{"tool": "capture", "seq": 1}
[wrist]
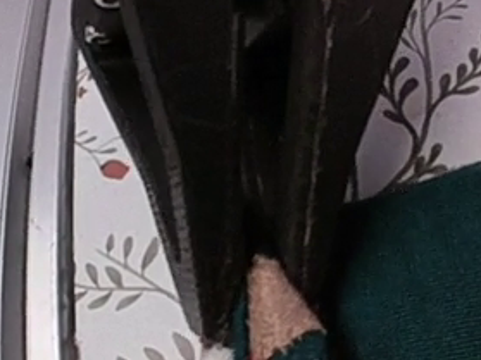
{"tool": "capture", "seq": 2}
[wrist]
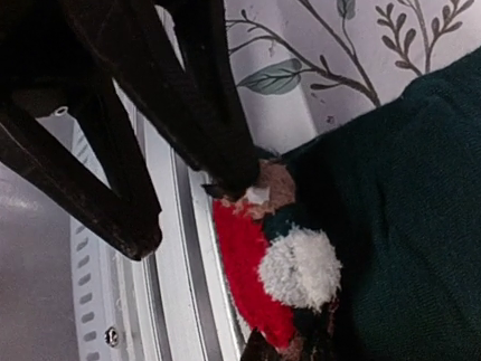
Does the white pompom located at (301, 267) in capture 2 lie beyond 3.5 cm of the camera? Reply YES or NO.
YES.
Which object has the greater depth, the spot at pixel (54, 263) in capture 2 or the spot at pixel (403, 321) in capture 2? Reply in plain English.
The spot at pixel (54, 263) in capture 2 lies farther out.
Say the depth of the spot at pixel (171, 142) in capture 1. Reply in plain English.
It's roughly 8.7 cm from the lens.
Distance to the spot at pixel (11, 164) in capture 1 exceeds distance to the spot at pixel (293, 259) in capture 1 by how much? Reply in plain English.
Just about 6.7 cm.
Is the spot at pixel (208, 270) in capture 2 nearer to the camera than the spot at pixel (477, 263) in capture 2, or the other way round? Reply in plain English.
The spot at pixel (477, 263) in capture 2 is closer.
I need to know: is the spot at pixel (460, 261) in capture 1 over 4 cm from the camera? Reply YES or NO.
YES.
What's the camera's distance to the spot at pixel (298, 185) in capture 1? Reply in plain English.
The depth is 9.5 cm.
